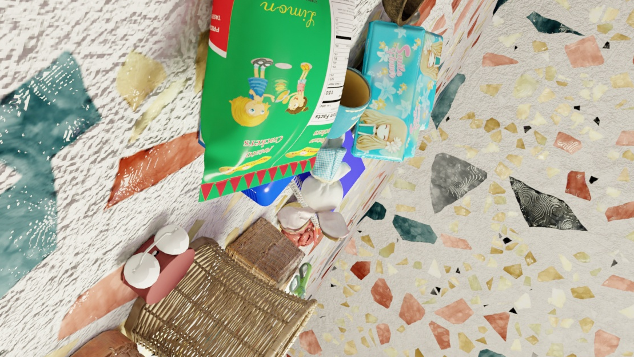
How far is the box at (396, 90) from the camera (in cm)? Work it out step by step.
Edge pixels: (406, 25), (388, 160)
Actual size ≈ 23.5 cm
Size in pixels = sqrt((406 - 388)^2 + (160 - 25)^2) = 136 px
Focal length ≈ 520 px
Distance from the camera = focal length * actual size / size in pixels = 520 * 23.5 / 136 = 89.9 cm
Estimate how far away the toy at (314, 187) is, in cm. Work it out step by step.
Edge pixels: (333, 138), (333, 239)
Actual size ≈ 18.3 cm
Size in pixels = 239 - 138 = 101 px
Distance from the camera = focal length * actual size / size in pixels = 520 * 18.3 / 101 = 94.2 cm
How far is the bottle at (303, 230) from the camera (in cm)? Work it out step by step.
Edge pixels: (280, 228), (320, 228)
Actual size ≈ 8.6 cm
Size in pixels = 320 - 280 = 40 px
Distance from the camera = focal length * actual size / size in pixels = 520 * 8.6 / 40 = 111.8 cm
